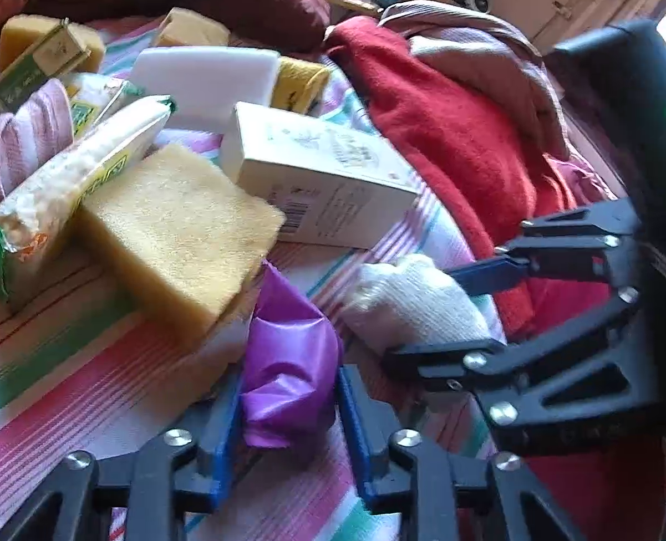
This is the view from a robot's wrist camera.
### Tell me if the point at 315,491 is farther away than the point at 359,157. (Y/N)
N

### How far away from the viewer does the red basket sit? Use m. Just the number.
No red basket visible

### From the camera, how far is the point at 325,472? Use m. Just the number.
0.120

